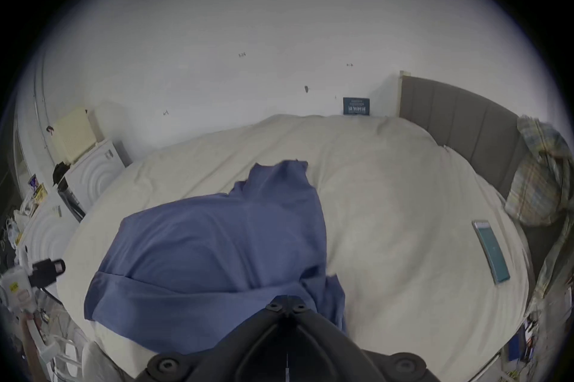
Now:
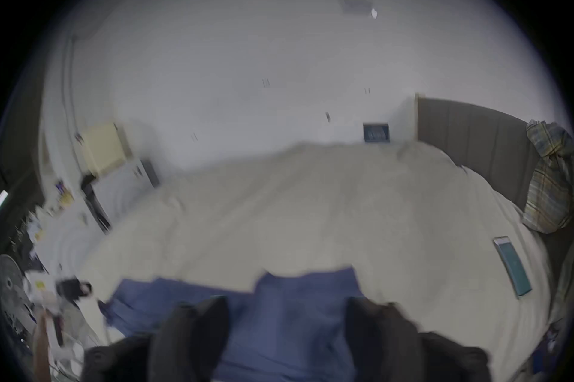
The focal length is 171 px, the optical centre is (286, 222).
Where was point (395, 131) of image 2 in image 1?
[376, 106]
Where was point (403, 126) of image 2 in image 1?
[384, 102]
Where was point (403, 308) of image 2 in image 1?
[378, 286]
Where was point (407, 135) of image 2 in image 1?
[388, 110]
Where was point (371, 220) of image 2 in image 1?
[347, 194]
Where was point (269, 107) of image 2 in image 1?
[245, 78]
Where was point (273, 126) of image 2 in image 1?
[248, 98]
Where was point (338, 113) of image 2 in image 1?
[317, 85]
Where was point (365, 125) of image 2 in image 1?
[345, 99]
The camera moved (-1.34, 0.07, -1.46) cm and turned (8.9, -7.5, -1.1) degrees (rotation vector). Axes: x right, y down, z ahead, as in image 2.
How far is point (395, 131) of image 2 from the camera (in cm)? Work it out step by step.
Match in image 1: (376, 106)
Lens distortion: too large to triangulate
Depth by eye ≈ 87.3 cm
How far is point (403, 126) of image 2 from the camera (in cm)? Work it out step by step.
Match in image 1: (384, 102)
Lens distortion: too large to triangulate
Depth by eye ≈ 83.9 cm
